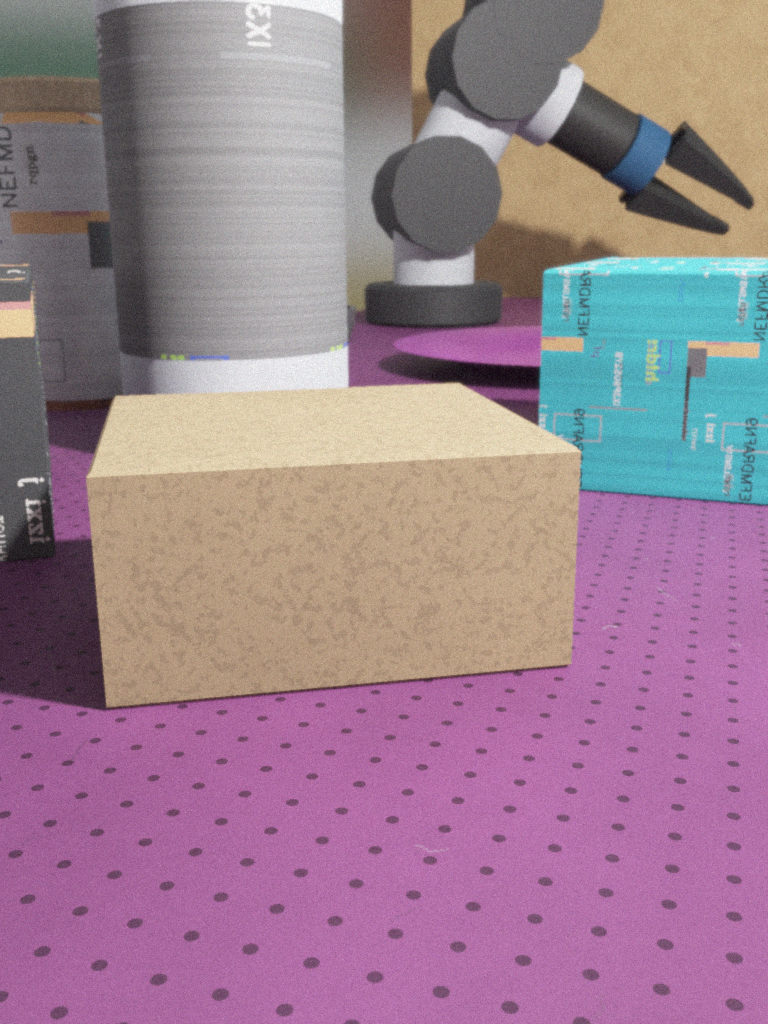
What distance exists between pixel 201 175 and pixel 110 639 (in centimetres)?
20.9

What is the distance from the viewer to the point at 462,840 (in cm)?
14.7

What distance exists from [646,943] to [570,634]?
0.268 feet

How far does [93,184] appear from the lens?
1.534 ft

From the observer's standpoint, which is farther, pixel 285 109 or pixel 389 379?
pixel 389 379

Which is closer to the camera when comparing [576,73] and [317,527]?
[317,527]

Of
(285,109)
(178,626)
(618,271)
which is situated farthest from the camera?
(285,109)

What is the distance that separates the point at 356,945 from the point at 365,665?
7.3cm

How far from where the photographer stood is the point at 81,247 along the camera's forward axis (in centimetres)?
47.1

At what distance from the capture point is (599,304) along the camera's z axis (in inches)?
12.64

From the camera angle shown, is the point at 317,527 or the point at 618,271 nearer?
the point at 317,527

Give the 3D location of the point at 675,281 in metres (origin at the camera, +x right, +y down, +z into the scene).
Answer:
(0.089, -0.070, 0.311)

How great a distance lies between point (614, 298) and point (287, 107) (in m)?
0.128

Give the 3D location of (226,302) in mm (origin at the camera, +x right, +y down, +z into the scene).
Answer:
(-54, -72, 354)

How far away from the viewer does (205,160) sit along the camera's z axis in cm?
34.1

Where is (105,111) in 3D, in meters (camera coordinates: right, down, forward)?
(-0.097, -0.140, 0.358)

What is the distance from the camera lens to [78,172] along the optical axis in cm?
46.3

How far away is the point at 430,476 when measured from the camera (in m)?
0.188

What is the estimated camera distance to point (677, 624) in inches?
8.89

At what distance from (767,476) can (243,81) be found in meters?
0.211

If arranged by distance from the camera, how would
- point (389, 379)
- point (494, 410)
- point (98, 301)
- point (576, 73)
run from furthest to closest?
point (576, 73), point (389, 379), point (98, 301), point (494, 410)

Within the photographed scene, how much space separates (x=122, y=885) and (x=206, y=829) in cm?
1.6

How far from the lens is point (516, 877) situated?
0.139 meters
